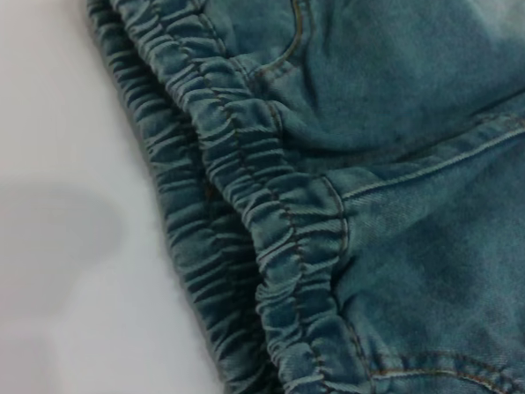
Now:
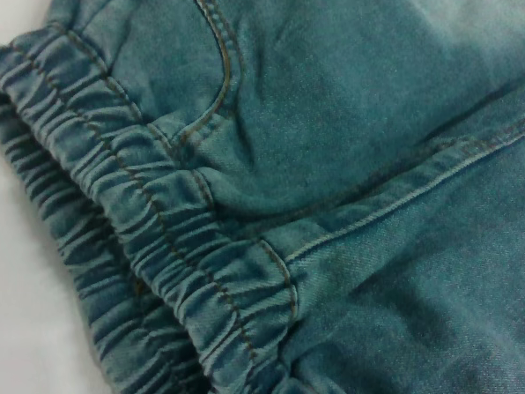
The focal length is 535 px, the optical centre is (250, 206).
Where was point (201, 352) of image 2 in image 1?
[259, 252]
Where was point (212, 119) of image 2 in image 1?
[284, 64]
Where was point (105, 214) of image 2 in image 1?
[191, 122]
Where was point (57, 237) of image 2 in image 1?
[148, 136]
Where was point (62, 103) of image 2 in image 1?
[162, 28]
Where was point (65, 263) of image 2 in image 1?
[152, 160]
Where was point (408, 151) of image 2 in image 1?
[453, 120]
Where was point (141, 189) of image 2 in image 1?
[223, 107]
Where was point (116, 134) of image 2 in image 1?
[204, 60]
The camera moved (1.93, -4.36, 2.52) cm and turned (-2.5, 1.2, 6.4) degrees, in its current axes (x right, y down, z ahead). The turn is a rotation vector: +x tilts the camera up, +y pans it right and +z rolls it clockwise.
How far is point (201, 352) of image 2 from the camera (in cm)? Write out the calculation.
Match in image 1: (259, 252)
Lens distortion: small
Corrected for the turn = (259, 252) rotated by (2.5, -1.2, -6.4) degrees = (252, 228)
Disparity in y = 228 - 352 = -124 px
Pixels from centre = 228 - 206 = 22 px
Depth = (focal length * move down - pixels from centre * move ahead) / disparity = (535 * (-4.36) - 22 * 2.52) / (-124) = (-2332.6 - 55.44) / (-124) = -2388.04 / (-124) = 19.3 cm
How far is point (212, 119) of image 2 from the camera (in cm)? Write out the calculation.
Match in image 1: (284, 64)
Lens distortion: small
Corrected for the turn = (284, 64) rotated by (2.5, -1.2, -6.4) degrees = (256, 37)
Disparity in y = 37 - 119 = -82 px
Pixels from centre = 37 - 206 = -169 px
Depth = (focal length * move down - pixels from centre * move ahead) / disparity = (535 * (-4.36) - (-169) * 2.52) / (-82) = (-2332.6 - (-425.88)) / (-82) = -1906.72 / (-82) = 23.3 cm
